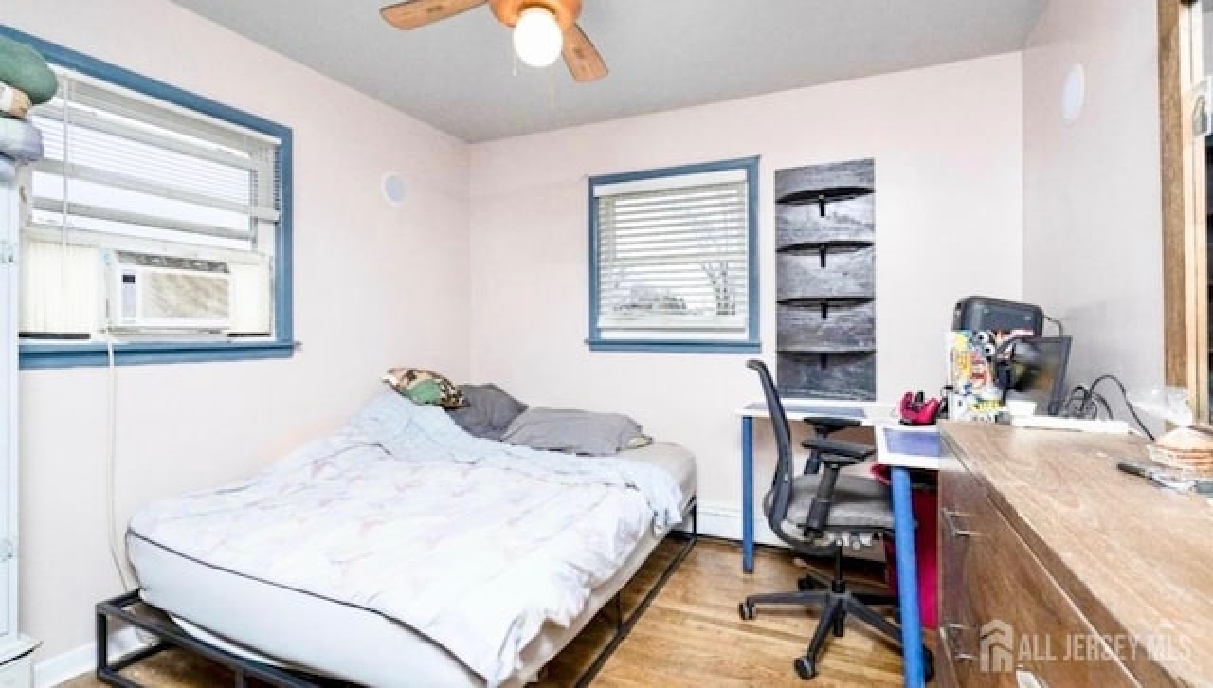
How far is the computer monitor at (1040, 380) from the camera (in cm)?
174.6
